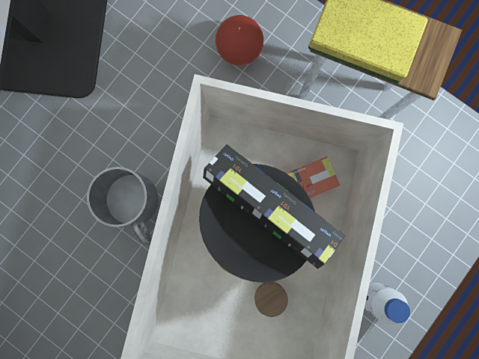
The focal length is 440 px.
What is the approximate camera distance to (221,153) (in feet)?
1.816

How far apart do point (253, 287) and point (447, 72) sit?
1.303 m

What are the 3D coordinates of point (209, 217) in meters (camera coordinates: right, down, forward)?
(-0.038, 0.048, 0.562)

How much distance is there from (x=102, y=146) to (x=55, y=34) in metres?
0.198

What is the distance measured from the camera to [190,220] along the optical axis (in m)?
0.690

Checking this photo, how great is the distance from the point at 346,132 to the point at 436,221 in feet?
0.737

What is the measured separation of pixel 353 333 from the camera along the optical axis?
1.674 ft

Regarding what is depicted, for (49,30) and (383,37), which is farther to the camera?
(49,30)

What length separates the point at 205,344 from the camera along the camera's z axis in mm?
672

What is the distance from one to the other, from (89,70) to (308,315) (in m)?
0.515

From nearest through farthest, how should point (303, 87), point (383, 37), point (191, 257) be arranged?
point (383, 37) < point (303, 87) < point (191, 257)

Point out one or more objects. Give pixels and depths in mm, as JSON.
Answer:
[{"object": "sponge", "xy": [369, 36], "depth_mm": 474}, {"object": "box", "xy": [273, 206], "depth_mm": 535}]

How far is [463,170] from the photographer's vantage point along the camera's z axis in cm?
69.7

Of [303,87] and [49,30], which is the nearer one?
[303,87]

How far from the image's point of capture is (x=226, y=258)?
0.548 m

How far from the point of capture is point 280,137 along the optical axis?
701 mm

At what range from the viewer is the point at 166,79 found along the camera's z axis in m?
0.714

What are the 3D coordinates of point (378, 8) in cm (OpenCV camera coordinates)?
(15.0, -18.4, 47.7)
